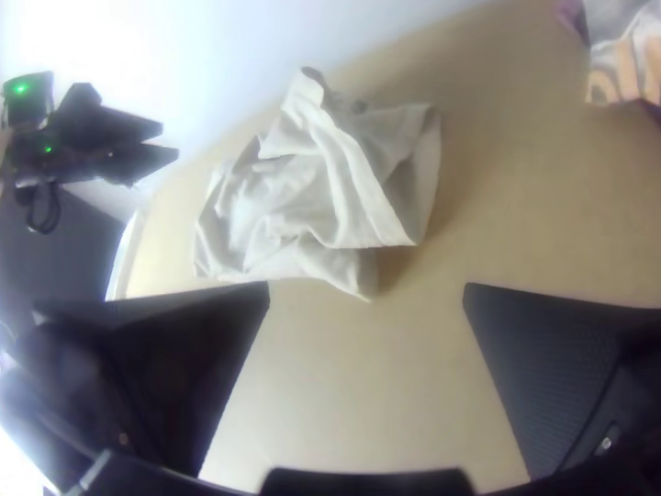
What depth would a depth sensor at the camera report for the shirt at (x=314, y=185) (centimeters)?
28.4 centimetres
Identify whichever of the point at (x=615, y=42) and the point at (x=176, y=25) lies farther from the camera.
The point at (x=176, y=25)
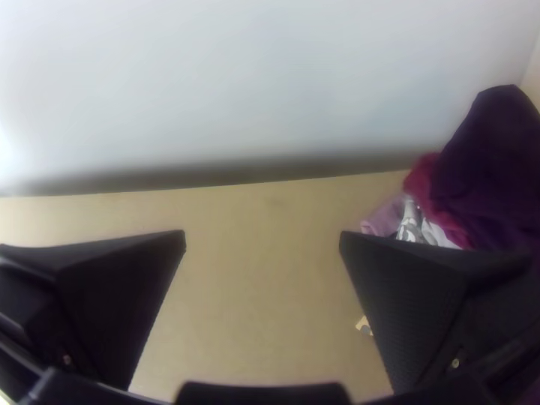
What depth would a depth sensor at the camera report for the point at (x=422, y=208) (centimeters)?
23.8 centimetres
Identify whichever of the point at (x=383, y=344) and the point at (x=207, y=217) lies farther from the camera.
The point at (x=207, y=217)
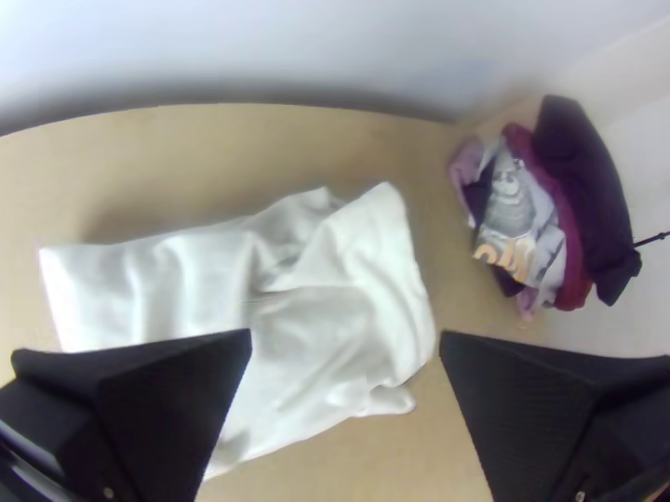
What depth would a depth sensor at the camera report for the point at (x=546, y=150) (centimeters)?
37.7 centimetres
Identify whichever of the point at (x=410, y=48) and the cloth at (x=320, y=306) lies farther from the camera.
The point at (x=410, y=48)
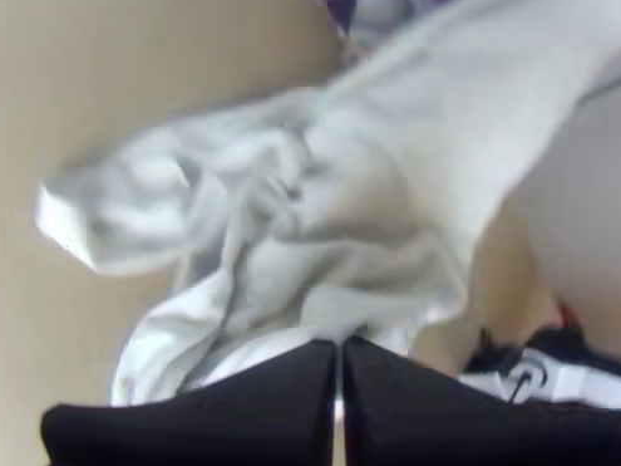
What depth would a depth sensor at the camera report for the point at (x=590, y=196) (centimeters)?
112.8 centimetres
